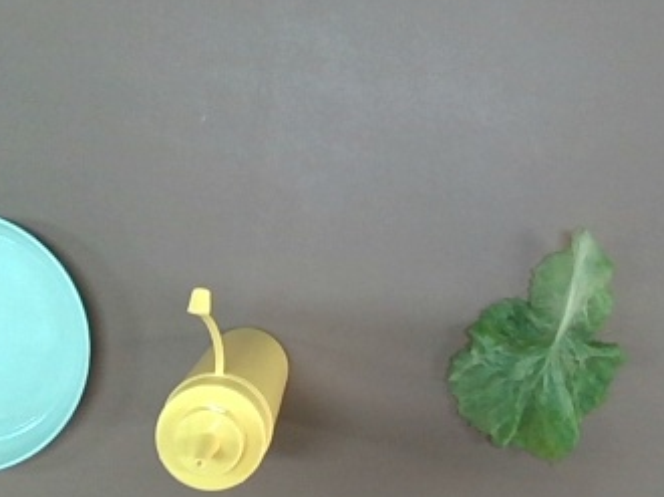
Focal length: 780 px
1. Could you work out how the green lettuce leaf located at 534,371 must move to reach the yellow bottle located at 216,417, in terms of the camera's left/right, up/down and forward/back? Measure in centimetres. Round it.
left 20 centimeters / down 0 centimeters / back 16 centimeters
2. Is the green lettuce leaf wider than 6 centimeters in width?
yes
